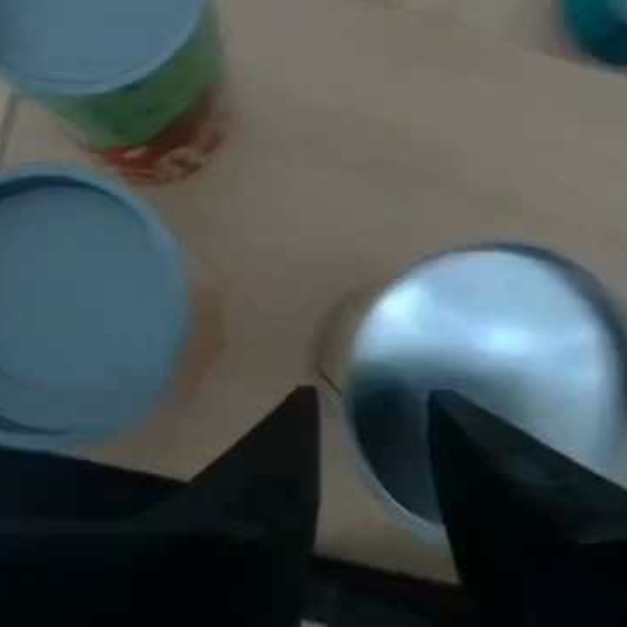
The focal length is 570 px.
What does the arm have to do, in the gripper's frame, to bring its fingertips to the tall can @ <115, 61>? Tell me briefly. The tall can @ <115, 61> is 6.1 cm to the left, 6.7 cm up and 4.7 cm forward.
If the end effector wanted to touch the can lid @ <46, 293>, how should it shift along each of its own axes? Tell me briefly. Looks like 7.6 cm to the left, 1.7 cm up and 2.7 cm forward.
